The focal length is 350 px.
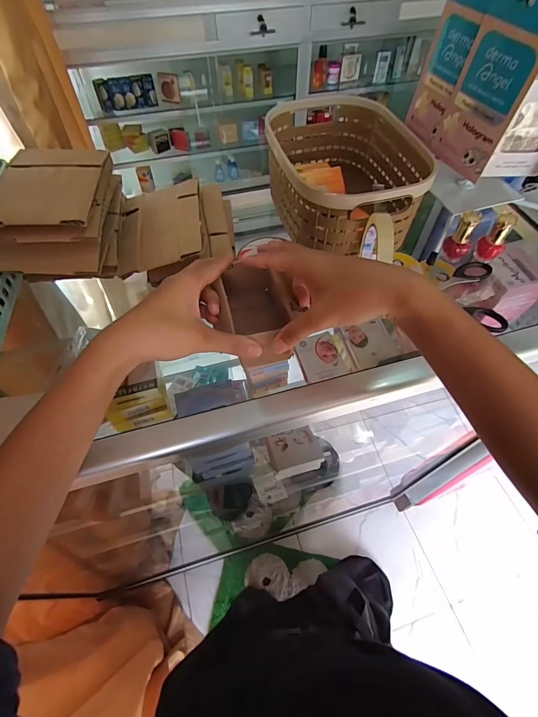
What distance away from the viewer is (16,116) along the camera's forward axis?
2.754 feet

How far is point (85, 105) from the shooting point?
1.695 metres

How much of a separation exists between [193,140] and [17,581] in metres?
1.810

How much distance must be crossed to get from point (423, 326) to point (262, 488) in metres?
0.510

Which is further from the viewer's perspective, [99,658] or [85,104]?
[85,104]

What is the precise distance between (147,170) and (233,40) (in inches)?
25.44

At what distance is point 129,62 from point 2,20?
101.1 cm

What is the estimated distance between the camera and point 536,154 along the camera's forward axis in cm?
36.8

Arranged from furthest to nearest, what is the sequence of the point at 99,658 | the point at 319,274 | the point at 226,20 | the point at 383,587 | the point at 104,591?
1. the point at 226,20
2. the point at 383,587
3. the point at 104,591
4. the point at 99,658
5. the point at 319,274

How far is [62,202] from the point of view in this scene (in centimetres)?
36.2

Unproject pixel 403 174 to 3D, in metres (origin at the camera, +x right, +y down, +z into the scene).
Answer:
(0.167, -0.229, 0.436)

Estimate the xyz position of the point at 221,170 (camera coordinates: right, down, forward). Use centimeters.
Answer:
(-23.7, -94.3, 175.7)

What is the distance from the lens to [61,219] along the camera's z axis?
0.347 metres

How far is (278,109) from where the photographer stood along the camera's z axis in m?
0.441

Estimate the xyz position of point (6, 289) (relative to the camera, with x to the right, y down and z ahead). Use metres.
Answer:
(-0.288, -0.075, 0.384)

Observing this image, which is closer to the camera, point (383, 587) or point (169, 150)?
point (383, 587)

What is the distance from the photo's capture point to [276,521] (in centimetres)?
117.2

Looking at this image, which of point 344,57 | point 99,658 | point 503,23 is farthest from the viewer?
point 344,57

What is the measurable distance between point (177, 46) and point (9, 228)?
1.733 m

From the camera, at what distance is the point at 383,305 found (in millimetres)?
253

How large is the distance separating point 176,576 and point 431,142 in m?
1.264

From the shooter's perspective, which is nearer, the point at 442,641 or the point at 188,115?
the point at 442,641

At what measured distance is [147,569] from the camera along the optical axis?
1022 mm
